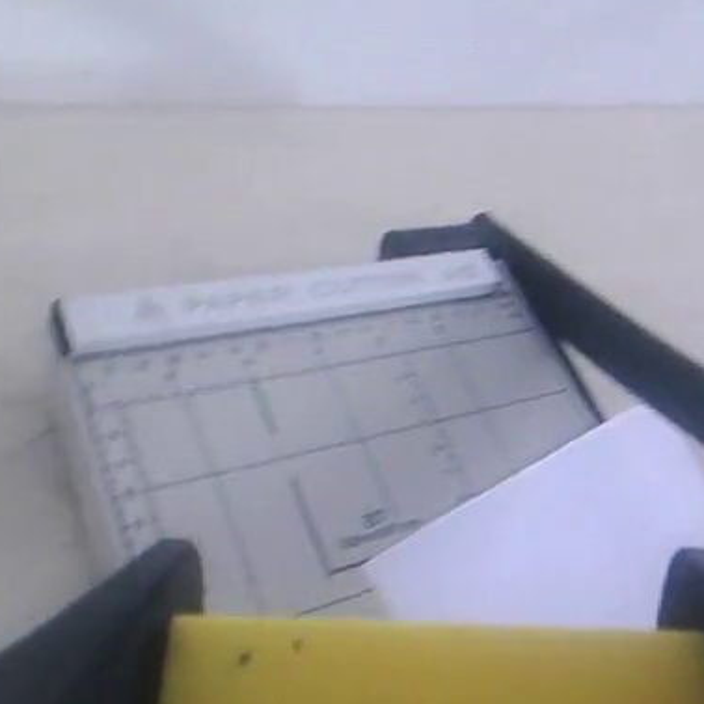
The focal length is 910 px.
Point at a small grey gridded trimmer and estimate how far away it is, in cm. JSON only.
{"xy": [284, 421], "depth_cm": 30.1}
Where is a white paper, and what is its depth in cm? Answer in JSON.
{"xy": [568, 544], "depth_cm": 31.1}
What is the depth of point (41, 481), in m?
0.297
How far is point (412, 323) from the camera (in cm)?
34.5
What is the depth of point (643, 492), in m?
0.342
